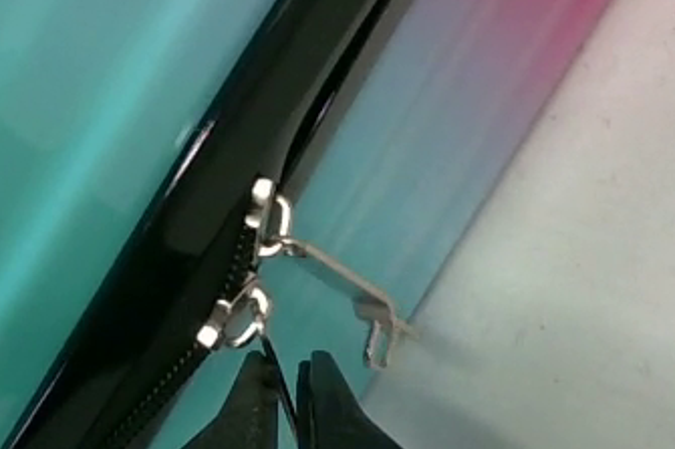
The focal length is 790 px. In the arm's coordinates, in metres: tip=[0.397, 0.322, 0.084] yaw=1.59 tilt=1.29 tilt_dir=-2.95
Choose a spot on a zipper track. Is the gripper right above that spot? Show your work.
Zipper track: at (162, 391)
Going straight down, the gripper lands at: (467, 426)
Offset right in the picture ≈ -0.019 m
Offset up in the picture ≈ -0.007 m (measured parallel to the ground, though from here the point appears above the landing spot)
Picture right, in the arm's axes = (cos(yaw), sin(yaw)) = (cos(1.59), sin(1.59)) = (-0.019, 1.000)
Picture up, in the arm's axes = (-sin(yaw), cos(yaw)) = (-1.000, -0.019)
Move = offset right · picture right + offset up · picture up = -0.019 · (-0.019, 1.000) + (-0.007) · (-1.000, -0.019) = (0.007, -0.019) m
New position = tip + move = (0.397, 0.322) + (0.007, -0.019) = (0.404, 0.303) m
Length of the move = √(0.007² + (-0.019)²) = 0.02025 m
Lined up (within 0.02 m)? 0.02025 ≥ 0.02, so no
